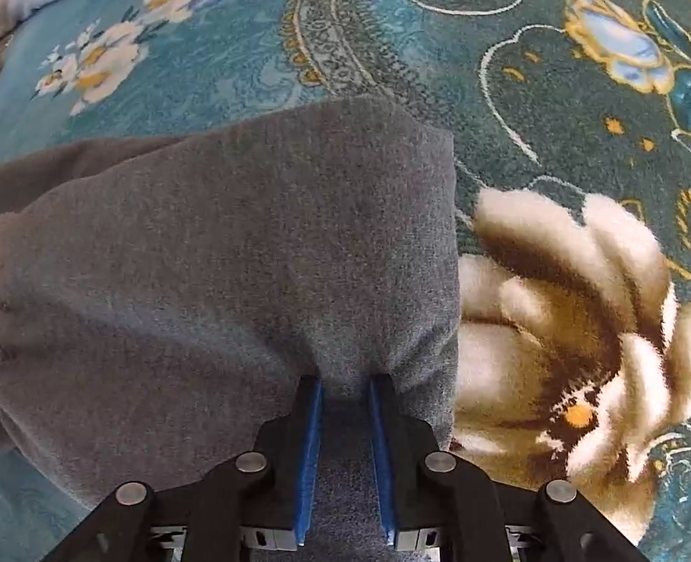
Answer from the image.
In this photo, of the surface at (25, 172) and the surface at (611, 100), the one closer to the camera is the surface at (611, 100).
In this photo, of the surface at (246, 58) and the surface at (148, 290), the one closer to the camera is the surface at (148, 290).
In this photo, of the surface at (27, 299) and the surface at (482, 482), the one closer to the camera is the surface at (482, 482).
